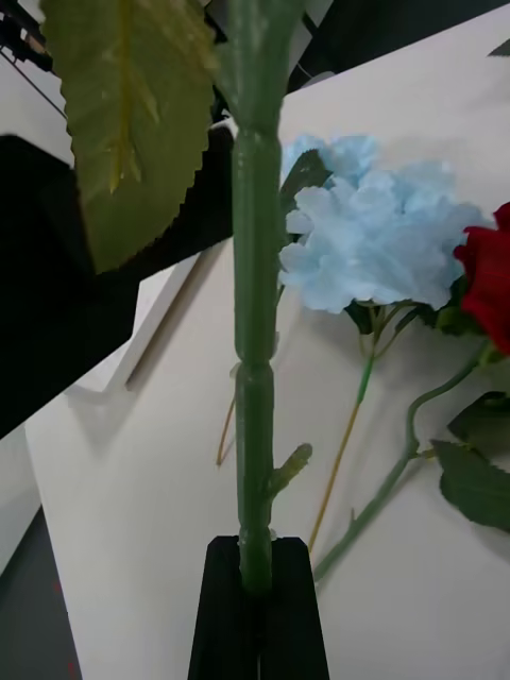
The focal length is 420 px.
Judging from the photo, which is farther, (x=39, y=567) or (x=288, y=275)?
(x=39, y=567)

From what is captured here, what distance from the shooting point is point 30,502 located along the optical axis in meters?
2.487

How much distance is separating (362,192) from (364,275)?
62mm

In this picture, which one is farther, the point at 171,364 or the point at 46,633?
the point at 46,633

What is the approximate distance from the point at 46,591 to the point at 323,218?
2.498 m

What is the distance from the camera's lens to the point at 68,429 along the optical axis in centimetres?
66.6

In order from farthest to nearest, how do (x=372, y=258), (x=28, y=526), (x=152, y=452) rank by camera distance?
(x=28, y=526) → (x=152, y=452) → (x=372, y=258)

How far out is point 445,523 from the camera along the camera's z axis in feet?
0.729

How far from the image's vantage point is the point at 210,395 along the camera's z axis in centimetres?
42.8

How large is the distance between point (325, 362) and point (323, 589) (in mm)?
158

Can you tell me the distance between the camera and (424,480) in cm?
24.0

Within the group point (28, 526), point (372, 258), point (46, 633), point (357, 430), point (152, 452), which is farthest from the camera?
point (28, 526)

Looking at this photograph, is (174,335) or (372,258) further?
(174,335)

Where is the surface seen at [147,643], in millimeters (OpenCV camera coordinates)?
(-84, 249, 341)

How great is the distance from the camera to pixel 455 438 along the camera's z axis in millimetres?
237

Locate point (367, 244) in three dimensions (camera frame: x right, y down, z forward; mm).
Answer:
(60, -49, 212)

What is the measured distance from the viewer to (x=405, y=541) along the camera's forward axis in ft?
0.764

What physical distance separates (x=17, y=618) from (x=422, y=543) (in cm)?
268.3

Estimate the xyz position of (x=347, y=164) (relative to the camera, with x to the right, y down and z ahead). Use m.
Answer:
(0.071, -0.128, 0.300)

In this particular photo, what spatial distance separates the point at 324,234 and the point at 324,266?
22 millimetres

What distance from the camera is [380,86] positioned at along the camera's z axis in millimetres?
452

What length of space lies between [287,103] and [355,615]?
0.635m

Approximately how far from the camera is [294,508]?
0.969ft
